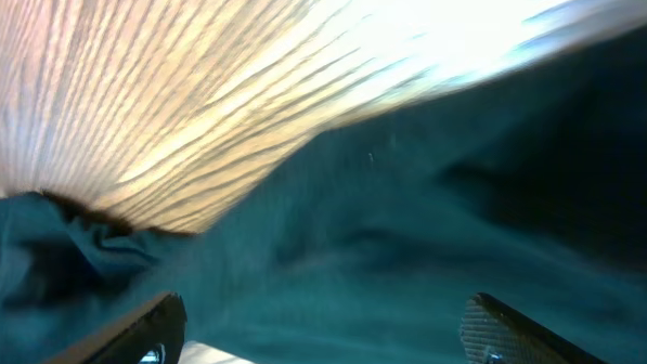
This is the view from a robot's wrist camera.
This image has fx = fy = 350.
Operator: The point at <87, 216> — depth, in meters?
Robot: 0.335 m
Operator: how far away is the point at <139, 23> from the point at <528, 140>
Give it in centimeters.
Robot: 21.0 cm
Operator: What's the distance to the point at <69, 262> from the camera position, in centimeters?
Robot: 33.4 cm
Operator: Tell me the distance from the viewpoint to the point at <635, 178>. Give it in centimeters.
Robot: 11.6 cm
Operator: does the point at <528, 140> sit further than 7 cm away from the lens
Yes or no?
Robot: Yes
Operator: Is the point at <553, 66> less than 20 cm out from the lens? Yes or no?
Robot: Yes
